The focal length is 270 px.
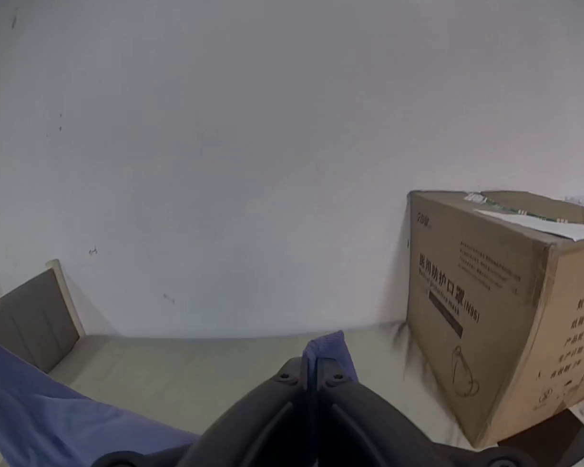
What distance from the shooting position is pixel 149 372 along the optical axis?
30.82 inches

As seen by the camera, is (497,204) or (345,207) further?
(345,207)

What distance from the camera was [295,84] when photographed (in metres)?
0.786

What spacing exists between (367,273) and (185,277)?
0.668 meters

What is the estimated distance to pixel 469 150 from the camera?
802mm

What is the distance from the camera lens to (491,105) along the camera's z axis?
2.449ft

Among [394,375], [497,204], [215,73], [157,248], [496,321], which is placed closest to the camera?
[496,321]

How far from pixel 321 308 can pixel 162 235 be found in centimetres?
64.3

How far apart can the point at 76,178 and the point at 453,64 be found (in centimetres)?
148.8

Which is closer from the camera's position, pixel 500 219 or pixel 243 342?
pixel 500 219

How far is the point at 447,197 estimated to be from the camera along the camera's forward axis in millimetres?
705

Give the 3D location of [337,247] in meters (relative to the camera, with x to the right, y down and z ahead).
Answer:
(0.154, 0.048, 0.914)

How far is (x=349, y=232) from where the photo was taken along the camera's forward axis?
35.44 inches

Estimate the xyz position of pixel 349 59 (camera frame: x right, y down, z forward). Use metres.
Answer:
(0.177, -0.567, 0.753)

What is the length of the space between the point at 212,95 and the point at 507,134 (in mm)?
1070

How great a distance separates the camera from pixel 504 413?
34.6 cm

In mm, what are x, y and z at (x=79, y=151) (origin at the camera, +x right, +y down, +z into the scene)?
(-859, -340, 852)

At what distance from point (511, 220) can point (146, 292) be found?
1.190 metres

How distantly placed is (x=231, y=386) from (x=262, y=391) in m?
0.779

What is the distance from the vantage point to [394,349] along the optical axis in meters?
0.807

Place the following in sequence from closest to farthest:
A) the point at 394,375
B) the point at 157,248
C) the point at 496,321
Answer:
the point at 496,321 → the point at 394,375 → the point at 157,248

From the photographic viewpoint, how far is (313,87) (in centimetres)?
78.5
